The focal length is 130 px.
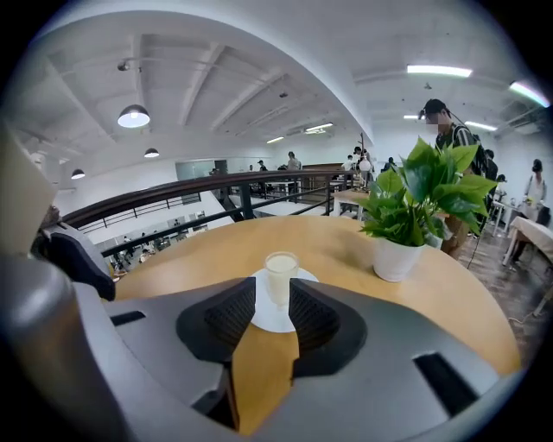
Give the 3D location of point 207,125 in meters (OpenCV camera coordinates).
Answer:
(-2.989, -4.184, 4.795)

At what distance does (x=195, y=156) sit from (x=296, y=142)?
4947 mm

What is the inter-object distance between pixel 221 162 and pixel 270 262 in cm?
686.3

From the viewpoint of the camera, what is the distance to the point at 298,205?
370.4 centimetres

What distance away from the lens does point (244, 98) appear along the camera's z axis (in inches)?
123.56

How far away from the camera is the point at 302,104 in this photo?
3.52 metres

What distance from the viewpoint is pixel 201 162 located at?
17.338 ft

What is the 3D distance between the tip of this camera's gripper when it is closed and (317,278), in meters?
0.20

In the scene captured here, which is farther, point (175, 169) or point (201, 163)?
point (201, 163)

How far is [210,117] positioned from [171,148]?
2047 mm

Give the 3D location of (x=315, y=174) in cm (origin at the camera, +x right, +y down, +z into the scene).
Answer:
(46.8, -48.5, 138.4)

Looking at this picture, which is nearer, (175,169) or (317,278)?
(317,278)

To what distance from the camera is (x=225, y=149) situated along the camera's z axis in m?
5.74

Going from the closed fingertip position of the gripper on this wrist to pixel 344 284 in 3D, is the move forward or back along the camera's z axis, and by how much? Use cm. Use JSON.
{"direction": "forward", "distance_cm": 12.6}

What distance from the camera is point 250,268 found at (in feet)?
1.01

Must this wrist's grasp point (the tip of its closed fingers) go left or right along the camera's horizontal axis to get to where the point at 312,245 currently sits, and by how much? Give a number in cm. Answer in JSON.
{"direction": "right", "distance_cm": 12.6}

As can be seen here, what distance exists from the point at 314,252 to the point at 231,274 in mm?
231

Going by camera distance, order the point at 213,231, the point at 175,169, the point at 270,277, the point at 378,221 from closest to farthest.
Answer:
the point at 270,277
the point at 378,221
the point at 213,231
the point at 175,169

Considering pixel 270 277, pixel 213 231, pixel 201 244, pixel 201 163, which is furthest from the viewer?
pixel 201 163

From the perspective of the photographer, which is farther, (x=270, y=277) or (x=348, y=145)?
(x=348, y=145)

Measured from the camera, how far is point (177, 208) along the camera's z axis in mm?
4779

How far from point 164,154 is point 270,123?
4668 millimetres

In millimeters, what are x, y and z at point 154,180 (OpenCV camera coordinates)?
(-4880, -1517, 4099)

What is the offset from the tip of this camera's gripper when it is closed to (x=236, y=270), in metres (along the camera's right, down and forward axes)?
(-0.087, 0.078, 0.198)

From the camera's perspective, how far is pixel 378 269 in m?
0.23

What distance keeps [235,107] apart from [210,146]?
7.958ft

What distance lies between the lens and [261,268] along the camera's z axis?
309mm
